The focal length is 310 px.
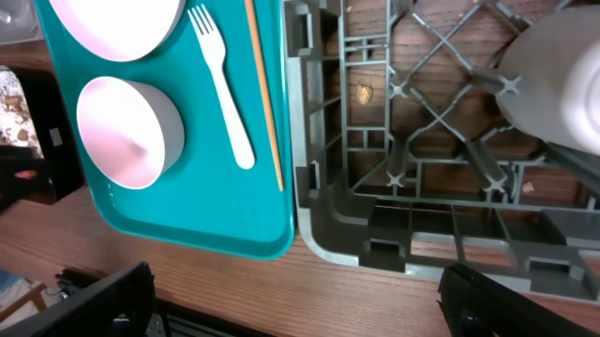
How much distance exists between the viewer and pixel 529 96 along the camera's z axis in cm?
14.8

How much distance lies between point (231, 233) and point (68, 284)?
36.3 centimetres

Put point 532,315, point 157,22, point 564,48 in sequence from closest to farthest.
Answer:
point 532,315, point 564,48, point 157,22

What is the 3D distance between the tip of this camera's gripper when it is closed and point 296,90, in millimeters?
114

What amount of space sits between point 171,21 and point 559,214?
35.5 cm

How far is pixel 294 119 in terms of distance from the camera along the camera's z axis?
0.18 meters

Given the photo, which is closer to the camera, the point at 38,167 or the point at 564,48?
the point at 564,48

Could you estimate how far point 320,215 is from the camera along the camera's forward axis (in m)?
0.22

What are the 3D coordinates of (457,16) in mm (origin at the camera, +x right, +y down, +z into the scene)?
(116, -110, 219)

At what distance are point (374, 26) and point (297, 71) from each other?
10.9 centimetres

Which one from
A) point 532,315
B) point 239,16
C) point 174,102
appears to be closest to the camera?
point 532,315

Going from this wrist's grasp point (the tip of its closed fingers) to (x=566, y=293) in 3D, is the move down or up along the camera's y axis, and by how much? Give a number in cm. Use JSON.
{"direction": "down", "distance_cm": 3.3}

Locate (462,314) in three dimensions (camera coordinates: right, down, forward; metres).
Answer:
(0.046, 0.041, 0.084)

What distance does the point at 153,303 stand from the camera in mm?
97

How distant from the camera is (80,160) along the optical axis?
1.417 ft

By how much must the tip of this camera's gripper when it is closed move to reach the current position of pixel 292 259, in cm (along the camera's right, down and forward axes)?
(-0.5, 7.3, 25.9)

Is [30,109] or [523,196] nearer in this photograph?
[523,196]

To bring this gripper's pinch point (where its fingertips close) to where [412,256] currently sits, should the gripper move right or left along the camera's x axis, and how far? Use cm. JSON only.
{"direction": "right", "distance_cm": 7.5}

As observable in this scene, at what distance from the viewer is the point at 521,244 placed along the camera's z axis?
194 mm

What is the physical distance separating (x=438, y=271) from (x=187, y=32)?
0.30 m

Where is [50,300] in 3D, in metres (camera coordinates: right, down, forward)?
(-1.663, 0.903, 2.026)

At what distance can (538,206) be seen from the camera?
8.94 inches

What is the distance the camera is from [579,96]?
0.12 m

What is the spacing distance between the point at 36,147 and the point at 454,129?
1.794ft

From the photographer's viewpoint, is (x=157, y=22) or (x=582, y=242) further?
(x=157, y=22)

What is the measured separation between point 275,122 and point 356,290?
0.21 meters

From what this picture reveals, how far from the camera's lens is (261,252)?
0.35 meters
